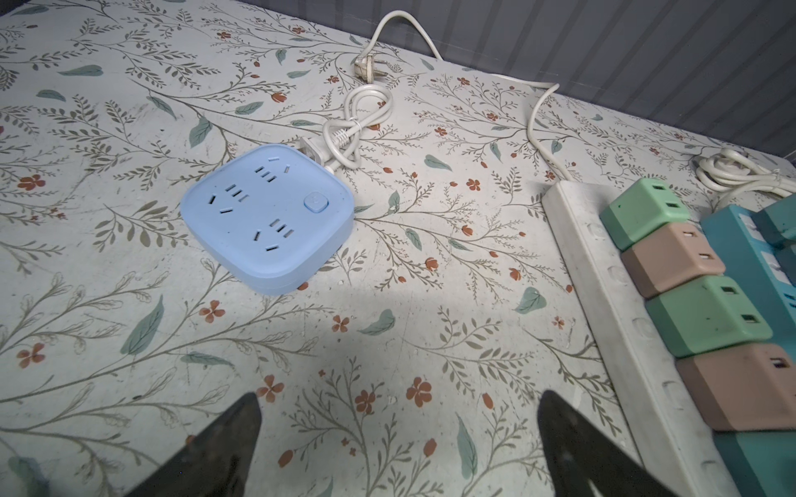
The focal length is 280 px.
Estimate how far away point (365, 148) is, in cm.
29.2
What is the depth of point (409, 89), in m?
0.36
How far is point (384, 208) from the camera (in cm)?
25.7
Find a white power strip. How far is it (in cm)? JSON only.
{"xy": [673, 435], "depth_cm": 17.6}
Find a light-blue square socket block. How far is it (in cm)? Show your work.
Position in the image: (266, 211)
Edges: (223, 166), (323, 263)
Span in pixels = √((323 - 223)² + (263 - 166)²) = 139 px
True span ≈ 10.1 cm
Distance from the camera = focal length × true span / span in pixels = 280 × 10.1 / 139 = 20.3 cm
